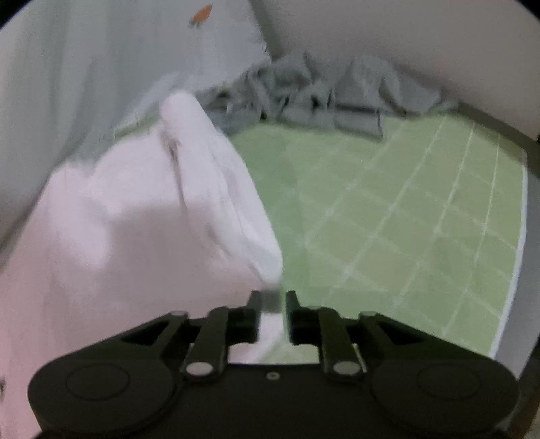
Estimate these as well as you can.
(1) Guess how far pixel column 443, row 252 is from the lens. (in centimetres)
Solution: Depth: 16.0 centimetres.
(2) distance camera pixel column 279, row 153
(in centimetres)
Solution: It's roughly 27.8 centimetres from the lens.
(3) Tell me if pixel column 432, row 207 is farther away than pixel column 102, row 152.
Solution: no
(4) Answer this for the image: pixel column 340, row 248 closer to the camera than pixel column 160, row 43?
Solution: yes
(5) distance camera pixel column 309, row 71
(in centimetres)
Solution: 30.6 centimetres.
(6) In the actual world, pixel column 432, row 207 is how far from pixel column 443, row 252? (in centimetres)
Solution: About 4.8 centimetres.
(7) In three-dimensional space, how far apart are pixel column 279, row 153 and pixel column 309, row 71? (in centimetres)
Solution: Approximately 15.3 centimetres.
